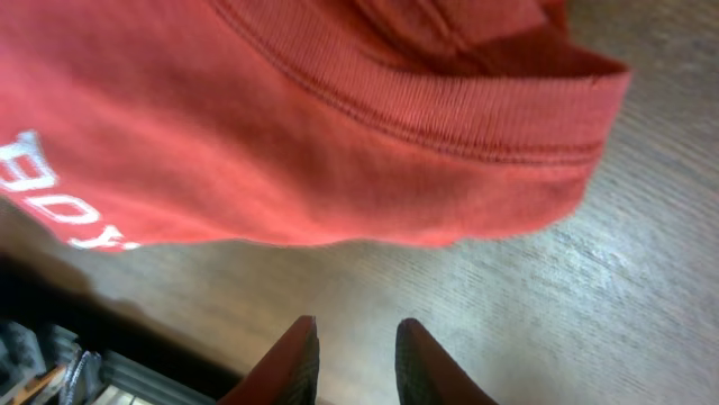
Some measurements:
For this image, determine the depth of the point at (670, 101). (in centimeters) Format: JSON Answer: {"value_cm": 10.3}
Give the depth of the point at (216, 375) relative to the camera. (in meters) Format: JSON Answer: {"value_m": 0.256}
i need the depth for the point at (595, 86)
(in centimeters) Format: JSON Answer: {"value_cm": 9.6}
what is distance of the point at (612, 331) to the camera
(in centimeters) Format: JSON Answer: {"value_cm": 15.1}
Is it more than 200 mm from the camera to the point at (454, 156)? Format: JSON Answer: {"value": false}
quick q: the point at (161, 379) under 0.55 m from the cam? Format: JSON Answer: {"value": true}
